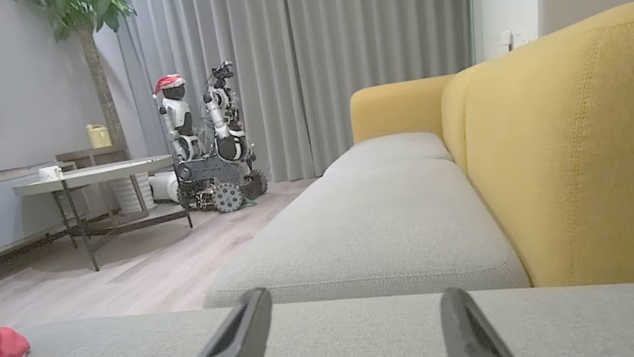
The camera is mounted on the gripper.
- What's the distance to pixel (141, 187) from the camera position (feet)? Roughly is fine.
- 12 feet
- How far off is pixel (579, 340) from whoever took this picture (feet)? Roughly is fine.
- 1 foot
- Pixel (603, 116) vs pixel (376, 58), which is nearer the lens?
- Pixel (603, 116)
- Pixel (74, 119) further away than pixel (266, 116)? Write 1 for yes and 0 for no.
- 0
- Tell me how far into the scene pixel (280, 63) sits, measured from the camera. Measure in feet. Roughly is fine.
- 13 feet
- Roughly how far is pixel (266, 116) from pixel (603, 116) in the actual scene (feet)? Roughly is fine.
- 12 feet
